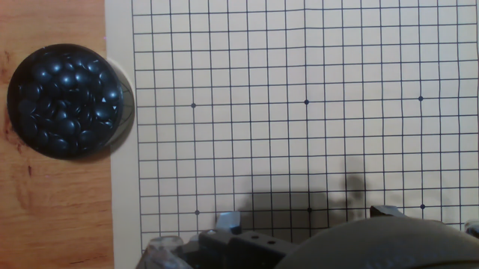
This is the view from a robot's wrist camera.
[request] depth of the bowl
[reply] 15.4 in
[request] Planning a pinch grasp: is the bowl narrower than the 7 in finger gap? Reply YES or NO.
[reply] YES
